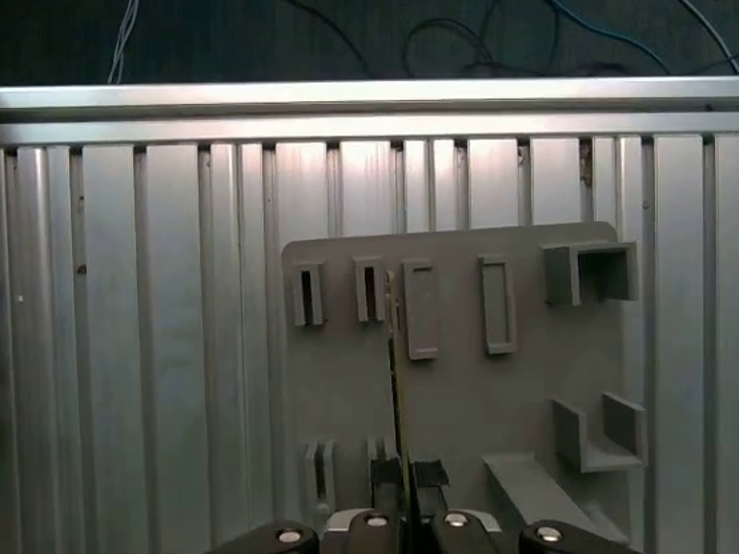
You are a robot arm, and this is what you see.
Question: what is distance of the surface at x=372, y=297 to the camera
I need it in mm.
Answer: 308 mm

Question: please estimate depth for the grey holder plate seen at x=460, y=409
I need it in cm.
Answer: 32.4 cm

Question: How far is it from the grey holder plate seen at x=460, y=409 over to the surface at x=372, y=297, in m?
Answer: 0.090 m

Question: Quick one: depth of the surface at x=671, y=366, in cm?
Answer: 33.3 cm

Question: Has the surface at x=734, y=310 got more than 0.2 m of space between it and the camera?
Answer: Yes

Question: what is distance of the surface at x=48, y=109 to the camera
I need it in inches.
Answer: 12.6 in

